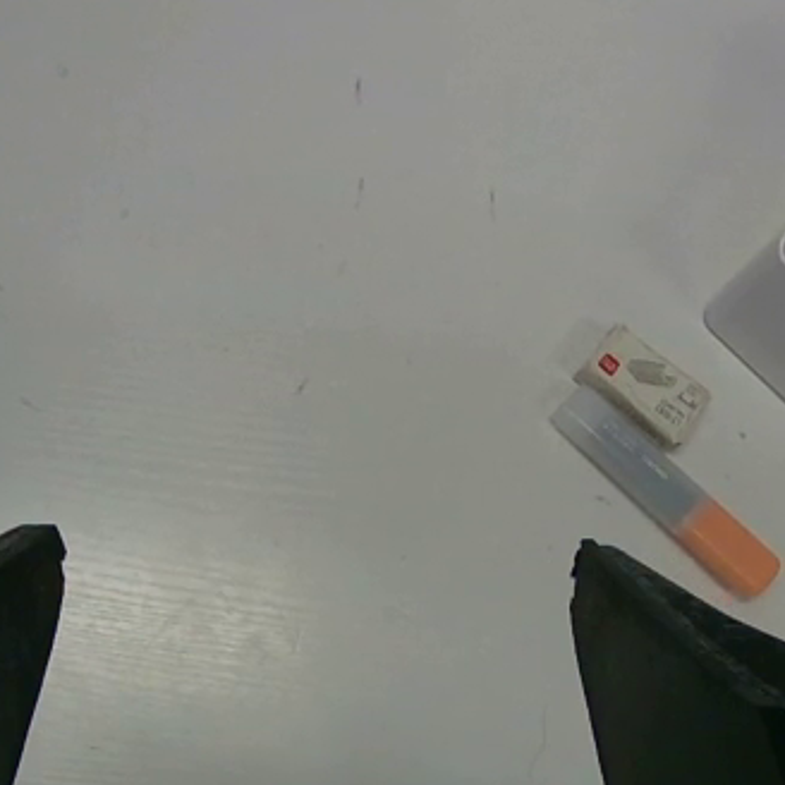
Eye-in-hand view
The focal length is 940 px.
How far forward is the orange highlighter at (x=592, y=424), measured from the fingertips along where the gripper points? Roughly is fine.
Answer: approximately 19 centimetres
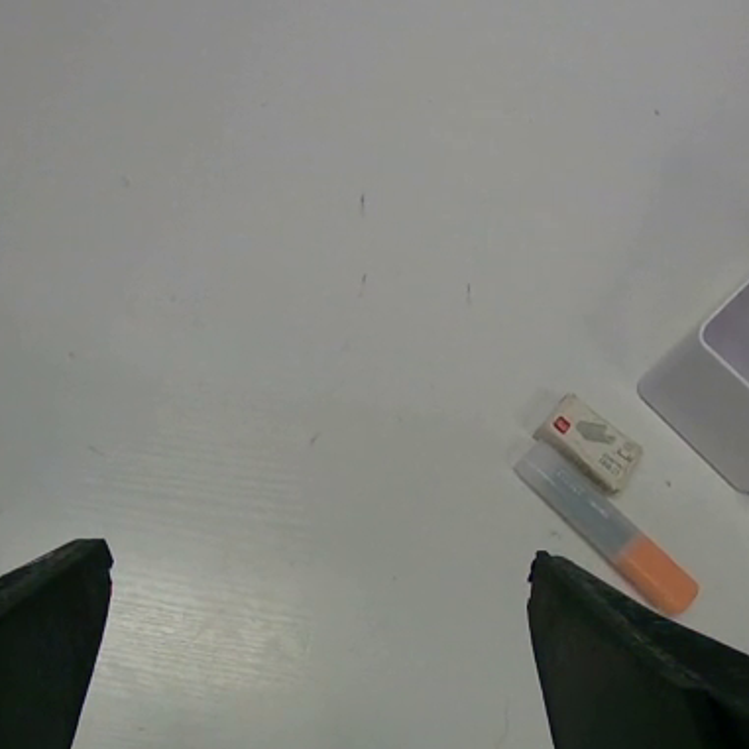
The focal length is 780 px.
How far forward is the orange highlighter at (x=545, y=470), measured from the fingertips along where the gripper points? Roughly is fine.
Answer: approximately 19 centimetres
